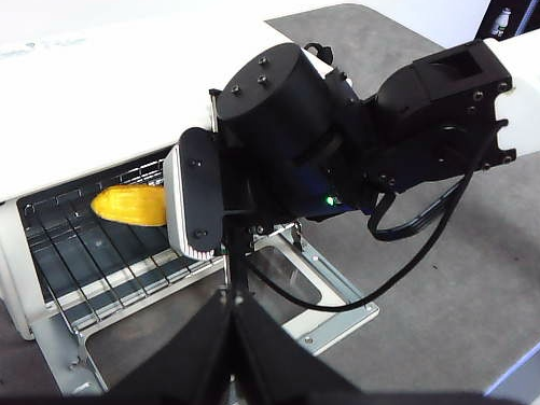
Q: Forward distance along the approach axis, fingertips to the corn at 132,204? No need to be exact.
A: 22 cm
Q: What left/right and up/down correction puts the oven at 94,83 dead ahead of the jaws? No need to be exact.
A: Left by 12 cm, up by 2 cm
